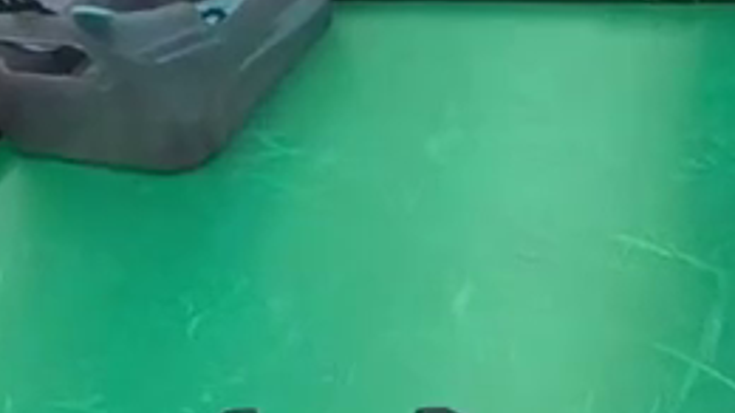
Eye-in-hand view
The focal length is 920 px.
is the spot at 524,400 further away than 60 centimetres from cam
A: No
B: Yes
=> A
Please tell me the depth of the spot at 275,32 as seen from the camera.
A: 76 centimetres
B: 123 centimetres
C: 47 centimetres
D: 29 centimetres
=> C
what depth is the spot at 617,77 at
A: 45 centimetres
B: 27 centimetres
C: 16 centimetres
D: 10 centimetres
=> A
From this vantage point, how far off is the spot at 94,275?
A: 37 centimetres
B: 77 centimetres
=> A
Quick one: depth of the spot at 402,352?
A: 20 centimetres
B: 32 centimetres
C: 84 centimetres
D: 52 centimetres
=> B
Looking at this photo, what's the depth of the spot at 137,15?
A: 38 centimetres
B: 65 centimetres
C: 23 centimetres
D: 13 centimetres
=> A
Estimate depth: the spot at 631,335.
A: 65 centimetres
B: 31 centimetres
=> B
